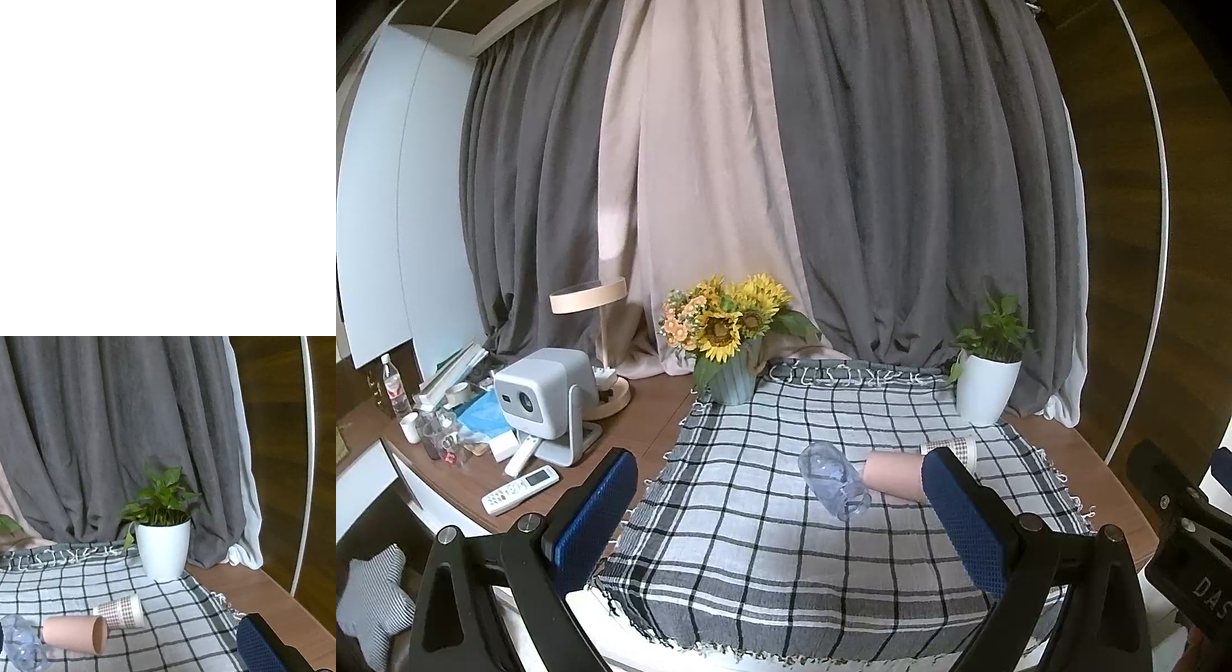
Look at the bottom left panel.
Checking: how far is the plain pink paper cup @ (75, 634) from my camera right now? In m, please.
0.433
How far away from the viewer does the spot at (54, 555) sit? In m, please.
0.787
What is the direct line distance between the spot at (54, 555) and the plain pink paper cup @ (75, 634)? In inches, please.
15.9
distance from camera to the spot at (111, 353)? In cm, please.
68.4
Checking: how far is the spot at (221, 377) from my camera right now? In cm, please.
66.0
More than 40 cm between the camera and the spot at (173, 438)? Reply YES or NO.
YES
